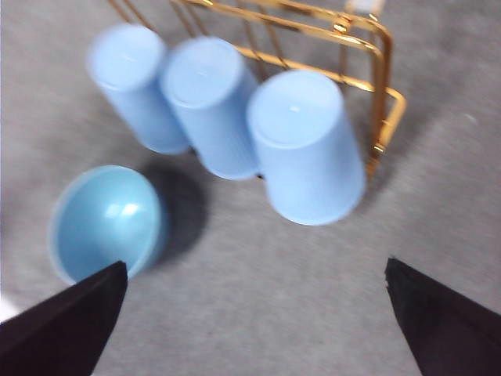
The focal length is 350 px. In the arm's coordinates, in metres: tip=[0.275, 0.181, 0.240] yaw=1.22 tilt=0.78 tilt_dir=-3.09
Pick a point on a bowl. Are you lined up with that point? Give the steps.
Bowl: pixel (106, 222)
Where the gripper would land, going straight down: (343, 295)
Gap right in the image ≈ -0.245 m
Gap up in the image ≈ 0.075 m
Image right, in the arm's axes = (cos(yaw), sin(yaw)) = (cos(1.22), sin(1.22)) = (0.344, 0.939)
Image up, in the arm's axes = (-sin(yaw), cos(yaw)) = (-0.939, 0.344)
Move = gap right × image right + gap up × image up = -0.245 × (0.344, 0.939) + 0.075 × (-0.939, 0.344) = (-0.155, -0.204) m
New position = tip + move = (0.275, 0.181) + (-0.155, -0.204) = (0.120, -0.023) m
Length of the move = √((-0.155)² + (-0.204)²) = 0.256 m
Lined up (within 0.02 m)? 0.256 ≥ 0.02, so no
